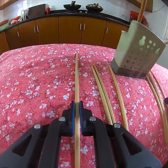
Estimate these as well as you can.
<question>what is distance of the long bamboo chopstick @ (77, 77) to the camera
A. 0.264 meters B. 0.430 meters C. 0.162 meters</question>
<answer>C</answer>
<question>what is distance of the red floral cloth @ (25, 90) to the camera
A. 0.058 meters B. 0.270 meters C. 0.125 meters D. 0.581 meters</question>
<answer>C</answer>
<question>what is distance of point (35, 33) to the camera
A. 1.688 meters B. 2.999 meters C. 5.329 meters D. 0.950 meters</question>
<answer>D</answer>
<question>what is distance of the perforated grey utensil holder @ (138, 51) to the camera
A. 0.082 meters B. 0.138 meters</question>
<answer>B</answer>
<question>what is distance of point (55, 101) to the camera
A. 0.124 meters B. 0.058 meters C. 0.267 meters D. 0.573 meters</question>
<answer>A</answer>
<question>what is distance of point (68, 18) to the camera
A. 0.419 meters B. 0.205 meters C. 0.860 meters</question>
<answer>C</answer>
